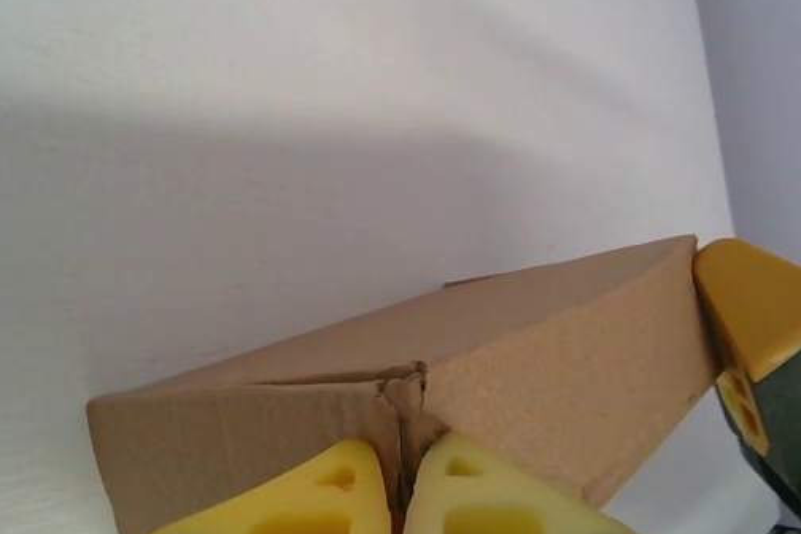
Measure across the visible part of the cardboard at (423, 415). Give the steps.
Physical size ≈ 17.2 cm
Opposite edges: (104, 482), (712, 355)
Apparent size = sqrt((712 - 104)^2 + (482 - 355)^2) = 621 px
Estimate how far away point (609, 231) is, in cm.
35.0
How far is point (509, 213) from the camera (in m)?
0.278
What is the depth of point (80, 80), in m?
0.149
